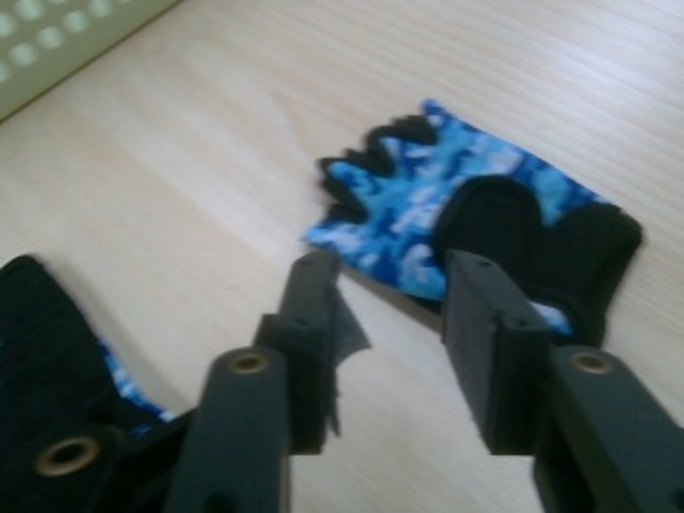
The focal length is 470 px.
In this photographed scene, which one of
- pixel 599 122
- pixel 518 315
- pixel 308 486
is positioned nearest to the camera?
pixel 518 315

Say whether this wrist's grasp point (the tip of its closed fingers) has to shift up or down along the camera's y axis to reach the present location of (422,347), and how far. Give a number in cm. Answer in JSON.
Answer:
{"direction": "down", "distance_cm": 2.7}

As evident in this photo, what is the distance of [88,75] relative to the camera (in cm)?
24.8

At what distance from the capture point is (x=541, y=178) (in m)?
0.189

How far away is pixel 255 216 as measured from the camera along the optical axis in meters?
0.202

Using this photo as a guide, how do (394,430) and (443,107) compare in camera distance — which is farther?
(443,107)

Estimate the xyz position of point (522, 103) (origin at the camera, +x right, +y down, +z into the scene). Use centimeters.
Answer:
(8.8, -7.5, 22.4)

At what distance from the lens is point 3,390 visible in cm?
16.3

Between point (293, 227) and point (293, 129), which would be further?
point (293, 129)

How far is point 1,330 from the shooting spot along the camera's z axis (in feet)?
0.572

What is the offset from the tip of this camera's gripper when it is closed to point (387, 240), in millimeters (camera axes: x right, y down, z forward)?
(8, -13, 68)

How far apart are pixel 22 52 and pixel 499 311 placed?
0.834ft

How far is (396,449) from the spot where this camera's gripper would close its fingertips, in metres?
0.074

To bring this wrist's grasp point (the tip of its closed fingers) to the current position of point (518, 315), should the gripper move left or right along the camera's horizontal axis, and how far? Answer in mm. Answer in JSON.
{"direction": "right", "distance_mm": 19}

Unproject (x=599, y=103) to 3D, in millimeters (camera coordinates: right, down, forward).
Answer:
(125, -74, 222)

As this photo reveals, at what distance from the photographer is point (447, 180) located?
0.193 m

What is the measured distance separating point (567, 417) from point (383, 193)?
0.137 meters

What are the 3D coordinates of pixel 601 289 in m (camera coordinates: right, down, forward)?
(0.096, 0.012, 0.171)

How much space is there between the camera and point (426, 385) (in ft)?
0.543

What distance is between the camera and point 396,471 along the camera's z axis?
15.3 centimetres

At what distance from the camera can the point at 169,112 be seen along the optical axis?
233 mm

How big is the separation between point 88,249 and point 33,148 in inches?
2.78

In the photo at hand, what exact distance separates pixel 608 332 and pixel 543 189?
6.0cm

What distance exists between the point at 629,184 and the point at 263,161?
16.3cm

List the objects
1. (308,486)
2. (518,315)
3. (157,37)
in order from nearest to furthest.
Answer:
(518,315) < (308,486) < (157,37)

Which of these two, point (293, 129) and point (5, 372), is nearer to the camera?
point (5, 372)

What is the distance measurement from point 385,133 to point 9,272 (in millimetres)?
167
